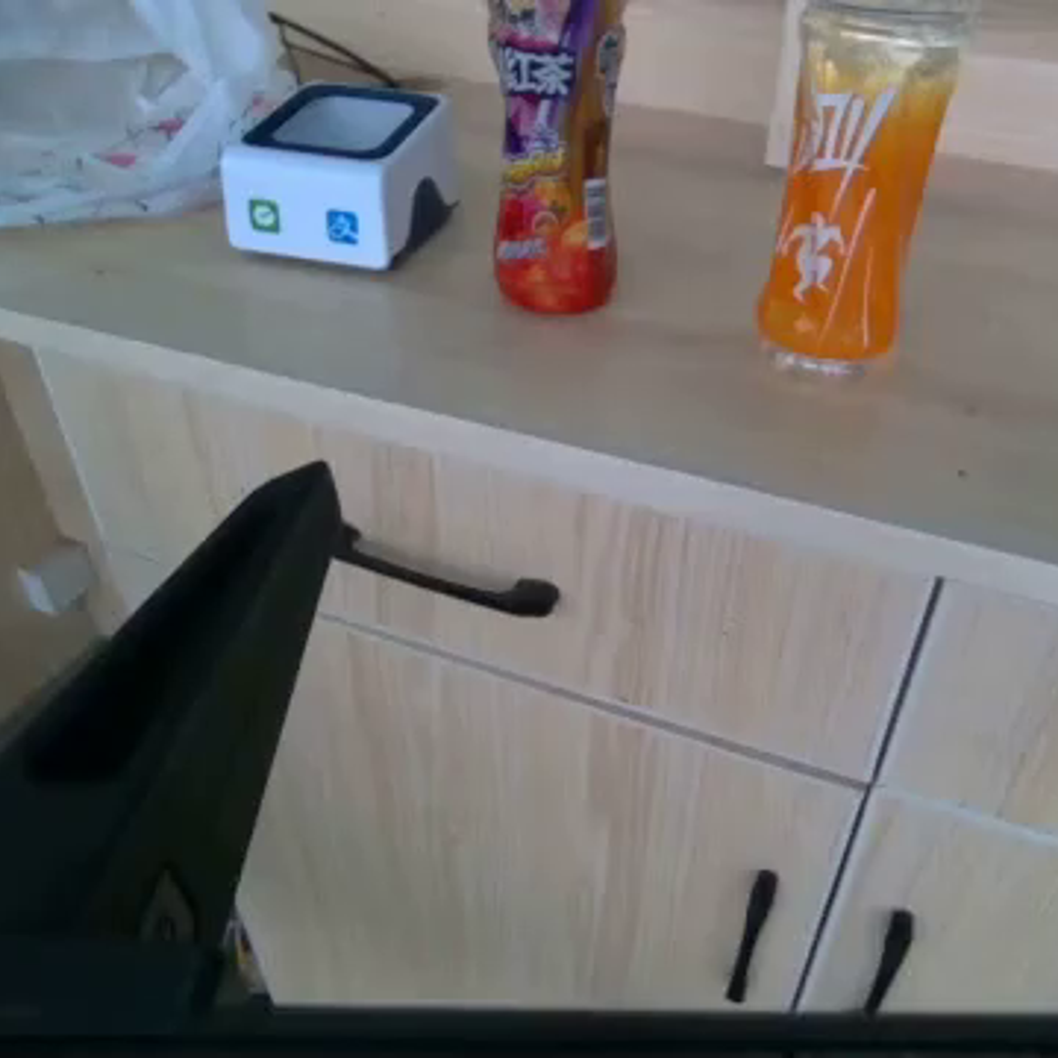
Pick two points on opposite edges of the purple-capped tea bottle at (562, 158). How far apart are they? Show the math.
Physical span ≈ 5.0 cm
Edge pixels: (504, 158), (609, 158)
Span in the image = 609 - 504 = 105 px
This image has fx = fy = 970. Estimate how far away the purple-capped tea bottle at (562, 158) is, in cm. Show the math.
Distance = focal length × physical span / span in the image = 970 × 5.0 / 105 = 46.2 cm
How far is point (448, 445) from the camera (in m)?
0.425
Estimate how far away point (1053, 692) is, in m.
0.406
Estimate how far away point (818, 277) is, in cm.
41.7
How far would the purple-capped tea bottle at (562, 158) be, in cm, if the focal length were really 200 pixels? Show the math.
Distance = focal length × physical span / span in the image = 200 × 5.0 / 105 = 9.5 cm
